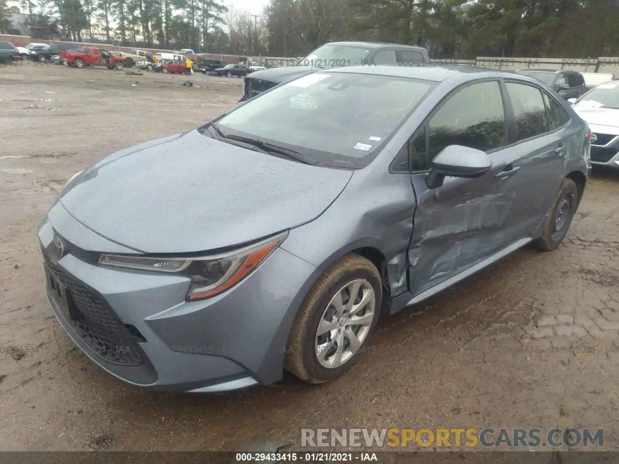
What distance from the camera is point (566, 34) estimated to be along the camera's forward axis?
38188 millimetres

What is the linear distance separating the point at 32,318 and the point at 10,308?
0.24m

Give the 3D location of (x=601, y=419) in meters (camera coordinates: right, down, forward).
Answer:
(1.61, 1.03, 2.58)

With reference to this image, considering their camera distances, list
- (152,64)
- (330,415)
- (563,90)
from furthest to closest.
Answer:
1. (152,64)
2. (563,90)
3. (330,415)

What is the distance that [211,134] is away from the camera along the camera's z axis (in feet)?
11.0

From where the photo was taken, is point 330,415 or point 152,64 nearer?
point 330,415

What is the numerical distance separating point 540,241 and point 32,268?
4.54 m

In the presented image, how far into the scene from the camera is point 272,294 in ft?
7.09

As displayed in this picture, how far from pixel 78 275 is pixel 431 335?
2239 mm

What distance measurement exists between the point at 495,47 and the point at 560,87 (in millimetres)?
32970

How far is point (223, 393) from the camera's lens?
101 inches

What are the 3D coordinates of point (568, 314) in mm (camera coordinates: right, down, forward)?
(1999, 635, 3617)

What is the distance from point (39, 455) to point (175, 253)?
1.13 m

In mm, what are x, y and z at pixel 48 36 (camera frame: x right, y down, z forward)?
(-38655, -28878, 69438)

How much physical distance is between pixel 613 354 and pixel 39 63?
155 feet

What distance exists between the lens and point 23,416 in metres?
2.35

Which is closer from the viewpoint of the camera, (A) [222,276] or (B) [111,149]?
(A) [222,276]

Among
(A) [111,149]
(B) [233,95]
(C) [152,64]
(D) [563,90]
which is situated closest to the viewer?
(A) [111,149]

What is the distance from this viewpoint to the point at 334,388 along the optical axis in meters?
2.68

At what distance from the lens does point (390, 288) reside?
2.84 metres

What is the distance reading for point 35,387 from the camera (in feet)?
8.32

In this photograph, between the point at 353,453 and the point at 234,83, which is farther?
the point at 234,83

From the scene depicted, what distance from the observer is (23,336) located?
293 centimetres
